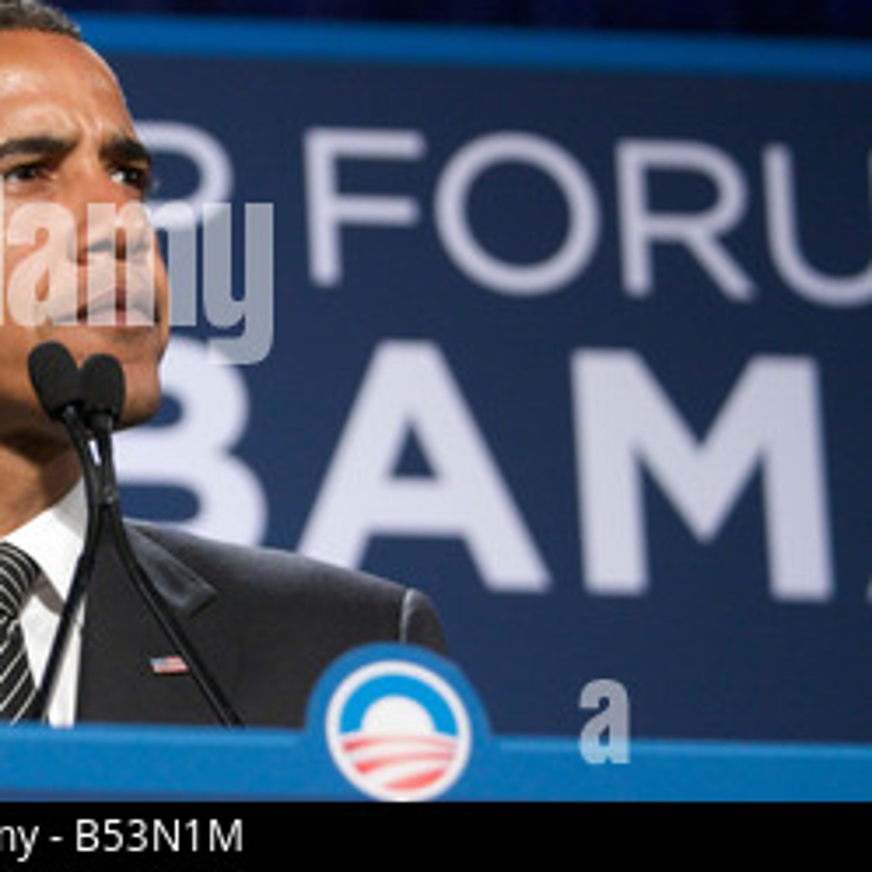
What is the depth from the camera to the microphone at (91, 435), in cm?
523.5
